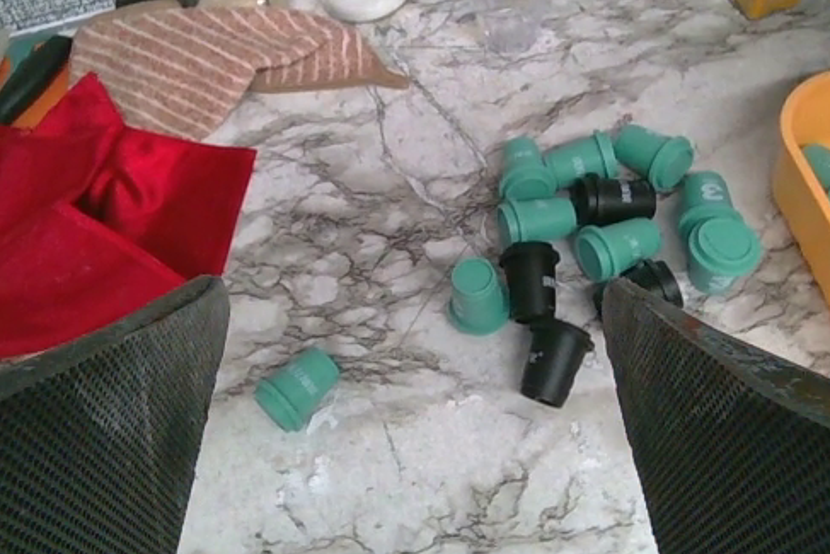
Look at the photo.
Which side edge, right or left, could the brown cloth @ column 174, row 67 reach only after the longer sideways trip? right
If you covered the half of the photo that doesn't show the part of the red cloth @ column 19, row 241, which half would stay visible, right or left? left
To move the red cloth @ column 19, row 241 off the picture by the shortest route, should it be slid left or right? left
